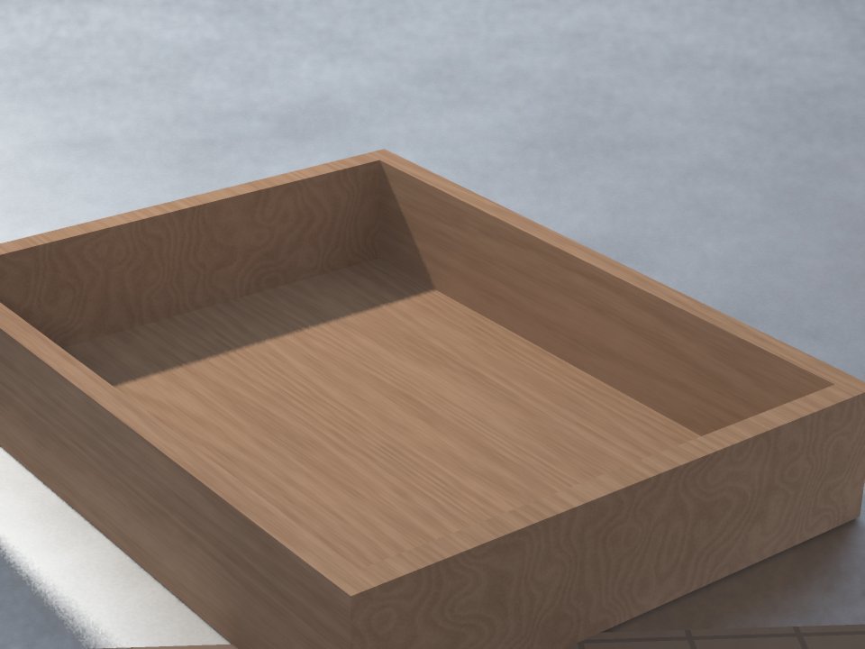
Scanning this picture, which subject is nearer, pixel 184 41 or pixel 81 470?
pixel 81 470

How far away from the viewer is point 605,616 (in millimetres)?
436

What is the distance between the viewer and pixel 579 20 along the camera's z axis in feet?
2.797

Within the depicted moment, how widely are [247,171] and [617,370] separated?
0.198 meters

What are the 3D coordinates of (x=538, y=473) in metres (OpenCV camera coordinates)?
(0.026, 0.037, 0.494)

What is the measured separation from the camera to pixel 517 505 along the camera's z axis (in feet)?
1.574

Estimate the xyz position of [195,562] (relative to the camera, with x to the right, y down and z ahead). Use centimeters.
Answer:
(-5.1, 5.1, 43.5)

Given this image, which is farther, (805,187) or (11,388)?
(805,187)

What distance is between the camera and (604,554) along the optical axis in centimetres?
42.9

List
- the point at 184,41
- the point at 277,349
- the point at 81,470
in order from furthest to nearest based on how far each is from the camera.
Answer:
the point at 184,41, the point at 277,349, the point at 81,470

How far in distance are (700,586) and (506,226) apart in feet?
0.457

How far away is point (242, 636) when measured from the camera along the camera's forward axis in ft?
1.397

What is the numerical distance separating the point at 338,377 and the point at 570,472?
77 millimetres

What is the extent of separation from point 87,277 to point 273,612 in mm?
166

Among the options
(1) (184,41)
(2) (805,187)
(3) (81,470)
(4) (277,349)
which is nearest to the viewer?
(3) (81,470)

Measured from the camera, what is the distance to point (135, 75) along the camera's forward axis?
0.774 metres

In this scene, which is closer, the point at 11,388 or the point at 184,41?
the point at 11,388

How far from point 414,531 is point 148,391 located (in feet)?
0.322

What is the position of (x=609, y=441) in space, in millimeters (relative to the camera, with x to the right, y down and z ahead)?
(45, 30, 510)

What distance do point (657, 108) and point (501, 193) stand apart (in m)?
0.108

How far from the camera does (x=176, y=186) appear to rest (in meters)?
0.671

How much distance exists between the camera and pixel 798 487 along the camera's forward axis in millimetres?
464

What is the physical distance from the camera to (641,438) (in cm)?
51.1
